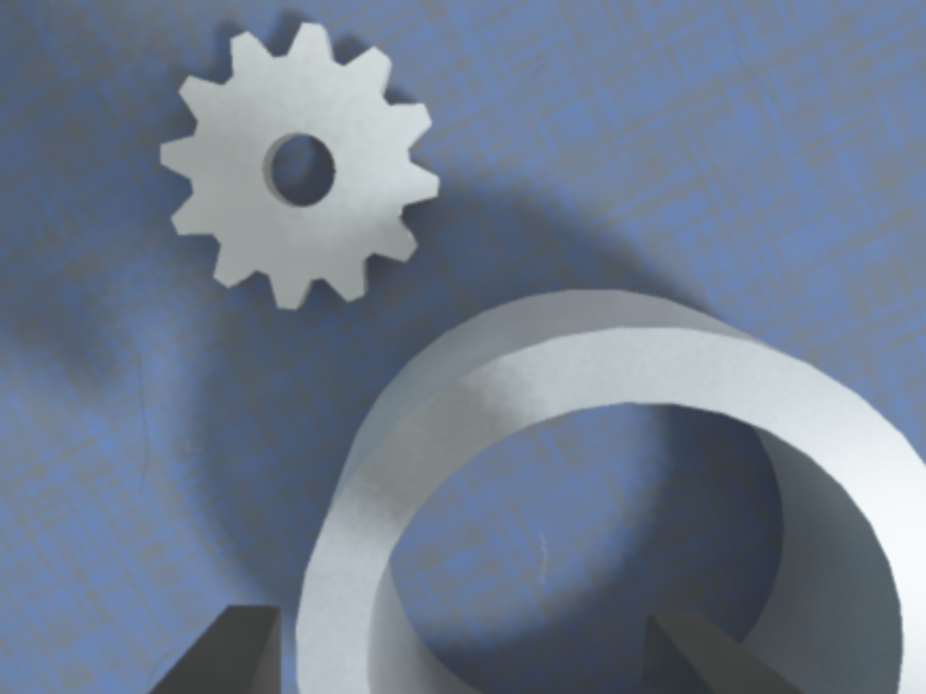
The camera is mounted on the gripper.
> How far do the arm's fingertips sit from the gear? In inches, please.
3.7 inches
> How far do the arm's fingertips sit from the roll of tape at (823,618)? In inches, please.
3.0 inches
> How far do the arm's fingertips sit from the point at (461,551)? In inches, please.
2.6 inches
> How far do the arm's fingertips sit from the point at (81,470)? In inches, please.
3.8 inches
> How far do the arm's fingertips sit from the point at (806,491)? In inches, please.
3.0 inches
